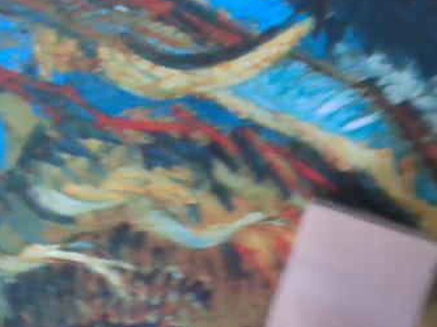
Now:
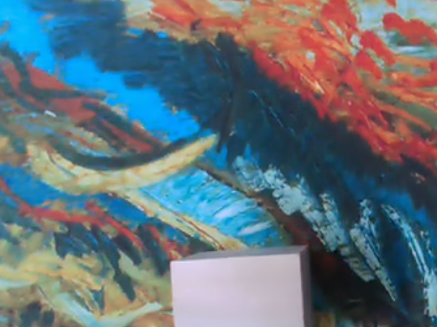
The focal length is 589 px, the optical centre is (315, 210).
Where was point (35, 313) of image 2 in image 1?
[125, 235]
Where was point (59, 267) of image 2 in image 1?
[147, 182]
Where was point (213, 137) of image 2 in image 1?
[309, 22]
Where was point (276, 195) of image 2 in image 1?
[382, 83]
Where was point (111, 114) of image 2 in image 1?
[192, 3]
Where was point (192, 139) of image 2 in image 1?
[286, 25]
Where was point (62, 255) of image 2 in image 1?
[149, 169]
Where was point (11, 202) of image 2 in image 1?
[86, 114]
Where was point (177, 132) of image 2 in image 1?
[267, 19]
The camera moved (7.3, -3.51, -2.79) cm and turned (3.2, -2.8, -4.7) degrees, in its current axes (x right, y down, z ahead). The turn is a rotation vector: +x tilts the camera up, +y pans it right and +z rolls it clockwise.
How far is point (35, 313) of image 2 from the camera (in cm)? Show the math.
Same point in image 1: (125, 235)
Lens distortion: small
Corrected for the turn = (125, 235) rotated by (-3.2, 2.8, 4.7) degrees = (153, 253)
Disparity in x = 153 − 35 = 118 px
Pixels from centre = 153 − 315 = -162 px
Depth = (focal length × move right − pixels from centre × move ahead) ÷ disparity = (589 × 7.3 − (-162) × (-2.79)) ÷ 118 = (4299.7 − 451.98) ÷ 118 = 3847.72 ÷ 118 = 32.6 cm
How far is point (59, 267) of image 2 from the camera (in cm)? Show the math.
Same point in image 1: (147, 182)
Lens distortion: small
Corrected for the turn = (147, 182) rotated by (-3.2, 2.8, 4.7) degrees = (179, 203)
Disparity in x = 179 − 59 = 120 px
Pixels from centre = 179 − 315 = -136 px
Depth = (focal length × move right − pixels from centre × move ahead) ÷ disparity = (589 × 7.3 − (-136) × (-2.79)) ÷ 120 = (4299.7 − 379.44) ÷ 120 = 3920.26 ÷ 120 = 32.7 cm
